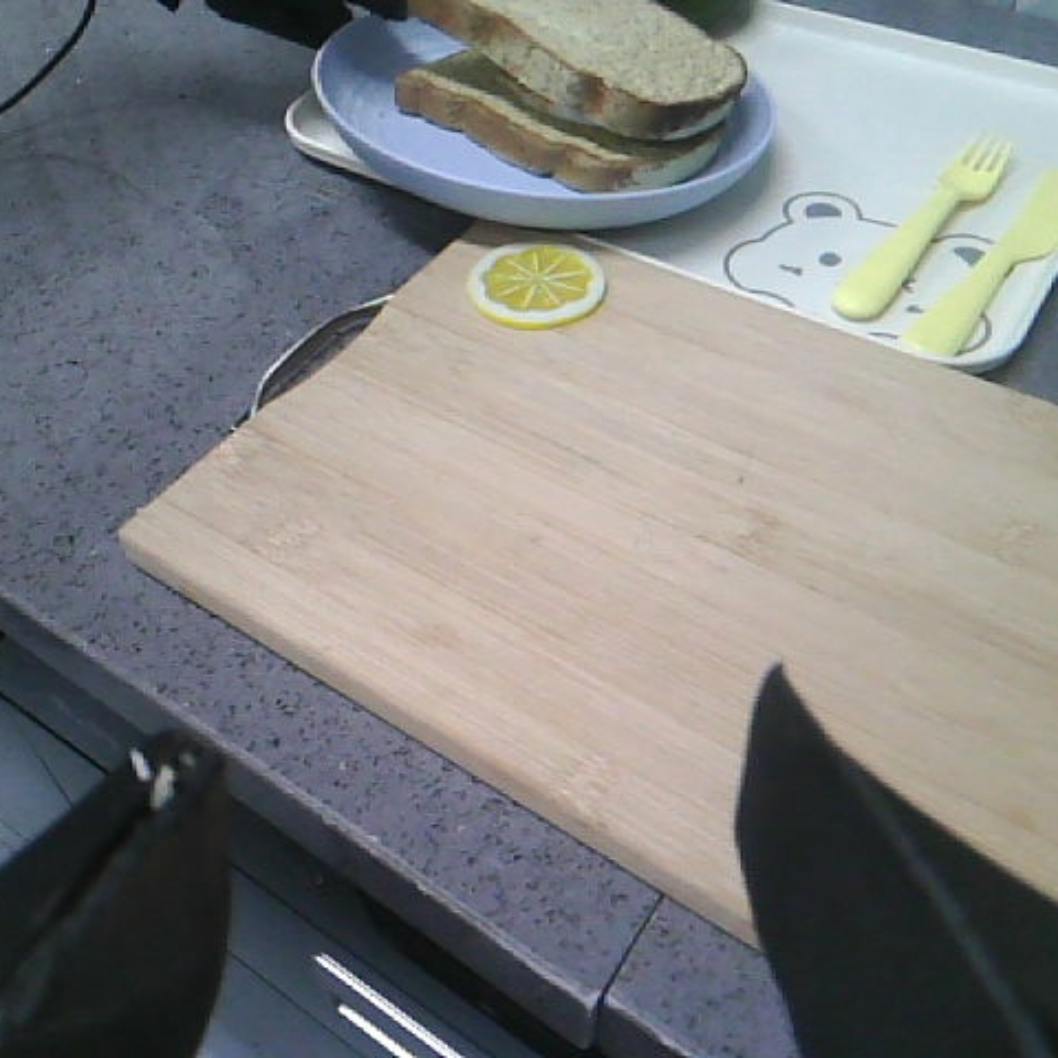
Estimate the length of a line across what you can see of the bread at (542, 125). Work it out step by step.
Real size: about 15.7 cm
Edges: (397, 80), (693, 173)
Apparent size = sqrt((693 - 397)^2 + (173 - 80)^2) = 310 px
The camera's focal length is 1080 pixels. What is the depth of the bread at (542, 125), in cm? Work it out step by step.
Distance = focal length * real size / apparent size = 1080 * 15.7 / 310 = 54.7 cm
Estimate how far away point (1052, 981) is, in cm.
6.7
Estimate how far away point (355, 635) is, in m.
0.35
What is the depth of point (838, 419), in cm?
40.4
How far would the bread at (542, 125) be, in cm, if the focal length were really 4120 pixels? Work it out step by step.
Distance = focal length * real size / apparent size = 4120 * 15.7 / 310 = 208.7 cm
